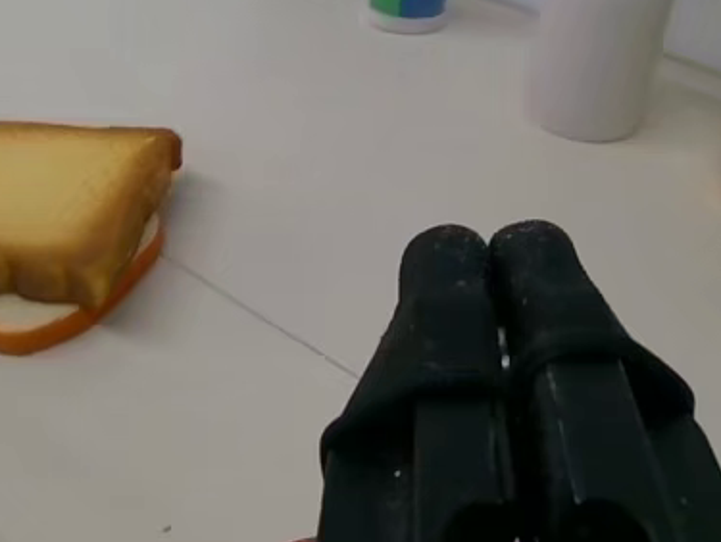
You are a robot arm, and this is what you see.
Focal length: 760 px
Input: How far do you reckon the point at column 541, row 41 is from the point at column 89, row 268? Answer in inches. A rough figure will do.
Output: 11 in
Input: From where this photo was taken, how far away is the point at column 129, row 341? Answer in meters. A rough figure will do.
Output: 0.32 m
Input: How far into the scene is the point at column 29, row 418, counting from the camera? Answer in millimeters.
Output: 296 mm
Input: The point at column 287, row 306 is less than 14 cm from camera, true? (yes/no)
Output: no
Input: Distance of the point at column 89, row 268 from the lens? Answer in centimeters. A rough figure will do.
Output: 31 cm
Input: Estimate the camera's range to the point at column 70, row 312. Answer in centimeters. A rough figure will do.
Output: 32 cm
